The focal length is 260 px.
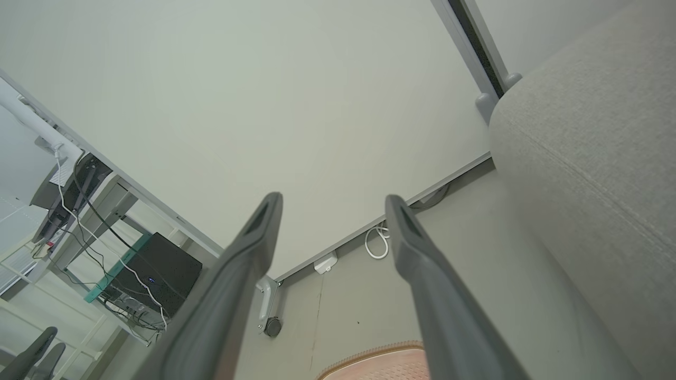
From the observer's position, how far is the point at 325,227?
90.1 cm

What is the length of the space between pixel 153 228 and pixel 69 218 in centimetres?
106.4

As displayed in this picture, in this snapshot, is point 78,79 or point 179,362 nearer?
point 179,362

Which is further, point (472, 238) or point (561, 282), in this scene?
point (472, 238)

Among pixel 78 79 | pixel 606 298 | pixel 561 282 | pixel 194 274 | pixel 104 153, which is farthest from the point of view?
pixel 194 274

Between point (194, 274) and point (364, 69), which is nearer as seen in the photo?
point (364, 69)

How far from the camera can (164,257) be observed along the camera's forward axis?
6.564 ft

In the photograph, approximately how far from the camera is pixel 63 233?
46.19 inches

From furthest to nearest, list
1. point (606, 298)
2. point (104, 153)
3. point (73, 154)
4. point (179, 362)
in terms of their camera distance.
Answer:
1. point (73, 154)
2. point (104, 153)
3. point (606, 298)
4. point (179, 362)

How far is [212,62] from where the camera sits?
63.8 centimetres

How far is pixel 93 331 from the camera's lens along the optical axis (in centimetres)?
232.6

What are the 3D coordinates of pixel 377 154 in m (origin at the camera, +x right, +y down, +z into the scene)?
(0.126, -0.102, 0.753)

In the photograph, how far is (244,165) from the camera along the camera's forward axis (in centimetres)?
78.7

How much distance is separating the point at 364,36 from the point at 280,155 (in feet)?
1.26

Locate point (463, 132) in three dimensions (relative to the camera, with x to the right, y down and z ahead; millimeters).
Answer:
(358, -159, 711)

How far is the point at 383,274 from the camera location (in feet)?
2.60

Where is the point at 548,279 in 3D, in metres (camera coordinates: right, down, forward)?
(0.424, 0.178, 0.494)

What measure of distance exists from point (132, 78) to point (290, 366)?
3.059ft

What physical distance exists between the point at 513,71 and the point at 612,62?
0.41 m

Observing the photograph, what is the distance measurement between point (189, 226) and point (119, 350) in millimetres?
2166

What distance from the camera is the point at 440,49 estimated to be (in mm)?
608

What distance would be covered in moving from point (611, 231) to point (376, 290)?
2.078 feet

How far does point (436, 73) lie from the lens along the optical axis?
63.5 centimetres
